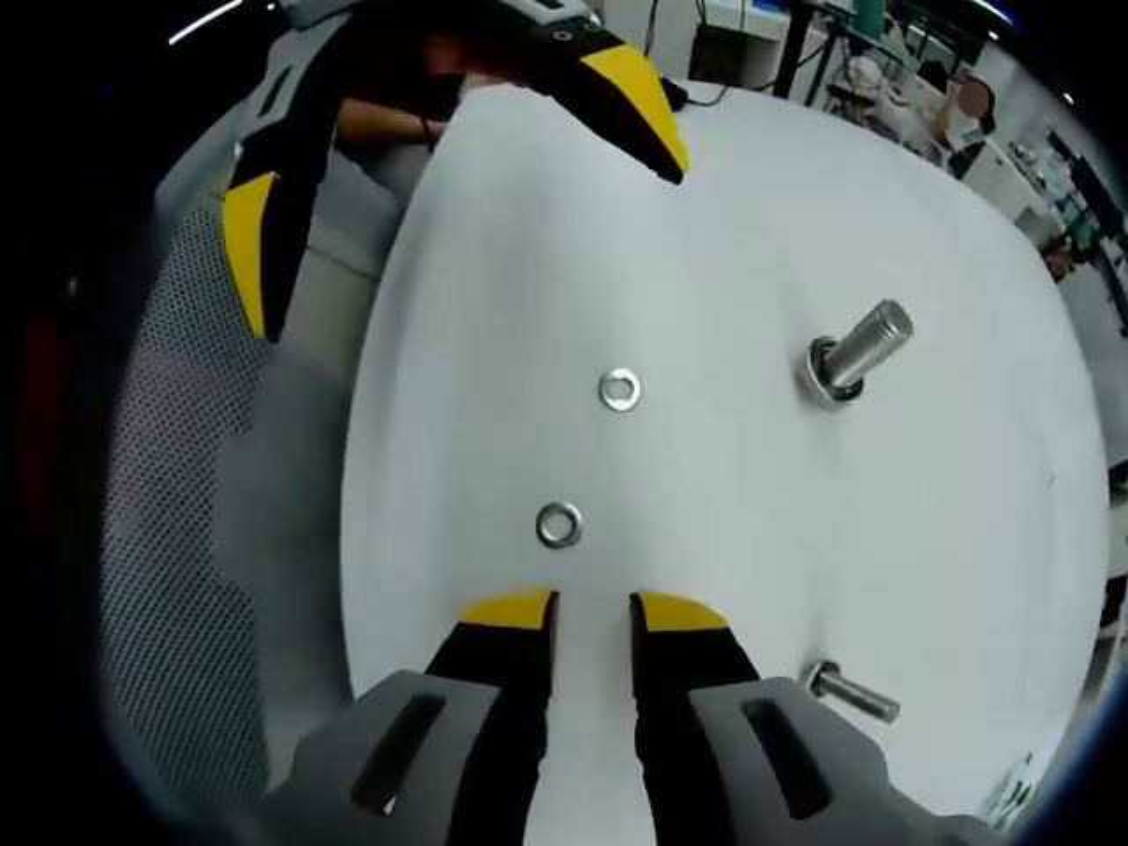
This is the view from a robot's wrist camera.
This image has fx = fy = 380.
The estimated width of the small washer at (557, 520) is 19 millimetres.
